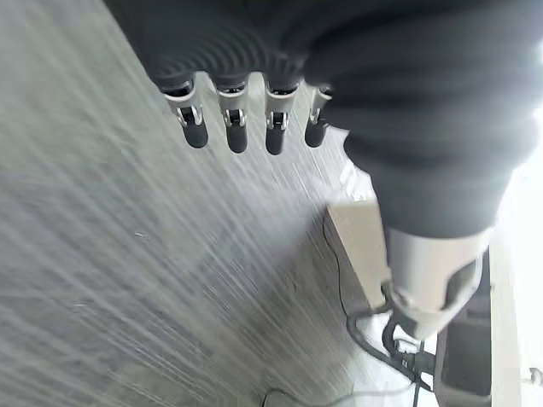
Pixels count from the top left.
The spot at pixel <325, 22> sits 2.0in from the camera.
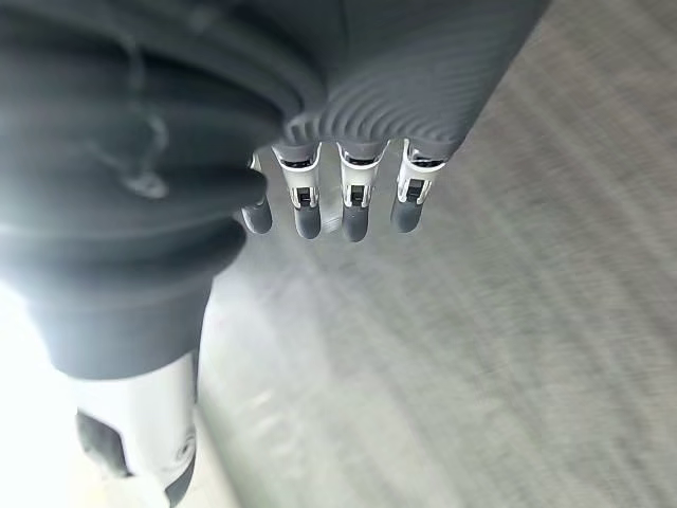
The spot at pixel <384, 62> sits 2.4in from the camera.
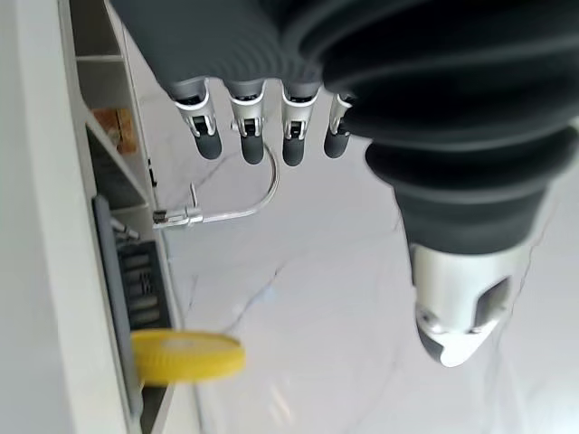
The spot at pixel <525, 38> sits 1.6in from the camera.
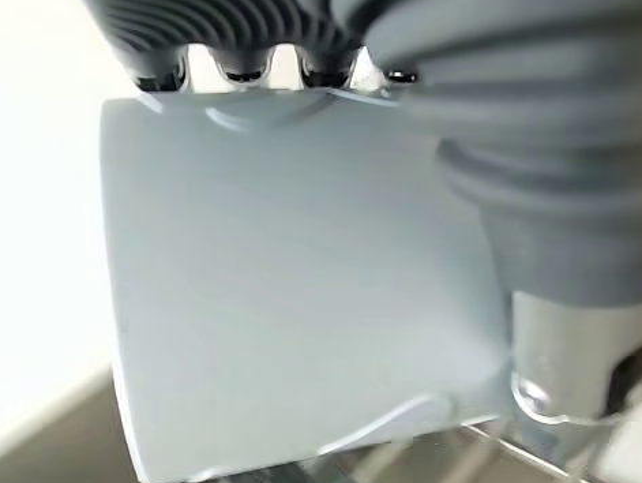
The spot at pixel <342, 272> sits 2.9in from the camera.
